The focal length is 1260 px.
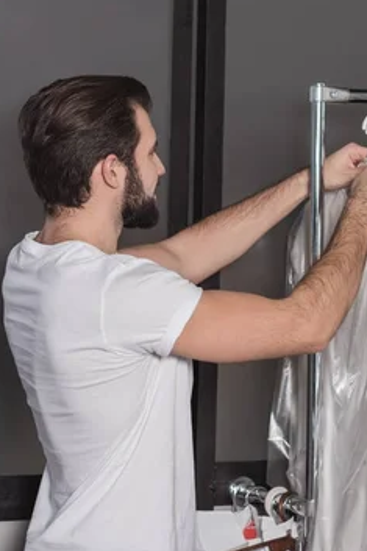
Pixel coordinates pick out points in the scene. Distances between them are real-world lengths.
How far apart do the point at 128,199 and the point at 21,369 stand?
377 millimetres

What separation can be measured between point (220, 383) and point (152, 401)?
0.80 metres

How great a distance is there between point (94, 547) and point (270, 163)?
46.9 inches

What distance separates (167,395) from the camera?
2.22 metres

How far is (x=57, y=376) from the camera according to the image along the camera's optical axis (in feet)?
7.14

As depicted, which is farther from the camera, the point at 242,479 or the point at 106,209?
the point at 242,479

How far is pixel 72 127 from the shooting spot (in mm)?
2352

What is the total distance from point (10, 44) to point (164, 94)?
0.37 metres

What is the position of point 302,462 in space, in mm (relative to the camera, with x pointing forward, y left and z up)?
(2705, -256, -404)

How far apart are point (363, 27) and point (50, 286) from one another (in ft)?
4.35

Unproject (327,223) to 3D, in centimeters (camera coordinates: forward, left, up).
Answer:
(267, -30, 11)

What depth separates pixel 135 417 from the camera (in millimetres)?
2192

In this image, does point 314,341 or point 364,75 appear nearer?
point 314,341

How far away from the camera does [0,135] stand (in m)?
2.79

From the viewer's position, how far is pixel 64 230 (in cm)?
230

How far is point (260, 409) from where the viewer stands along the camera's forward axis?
3.02 metres

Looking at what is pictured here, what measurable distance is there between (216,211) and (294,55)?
446 millimetres

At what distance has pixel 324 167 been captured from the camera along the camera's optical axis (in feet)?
8.46

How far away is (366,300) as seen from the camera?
98.9 inches

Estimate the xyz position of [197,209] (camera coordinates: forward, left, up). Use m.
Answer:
(2.93, -0.03, 0.15)

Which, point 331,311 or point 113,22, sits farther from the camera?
point 113,22
